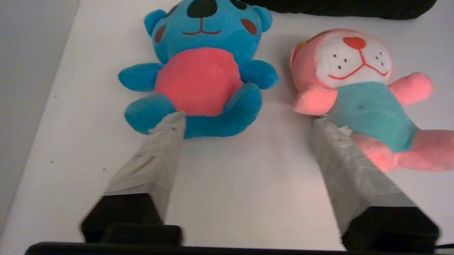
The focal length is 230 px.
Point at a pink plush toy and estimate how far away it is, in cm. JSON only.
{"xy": [341, 64], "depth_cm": 25.0}
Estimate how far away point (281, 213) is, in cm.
22.1
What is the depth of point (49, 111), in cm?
24.2
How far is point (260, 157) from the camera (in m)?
0.25
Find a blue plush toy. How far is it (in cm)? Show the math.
Position in the image: (208, 79)
Edge pixels: (125, 69), (274, 69)
Size in the image = 274 - 125 = 149 px
Real size ≈ 15.0 cm
Distance from the camera = focal length · real size / size in the image = 230 · 15.0 / 149 = 23.2 cm
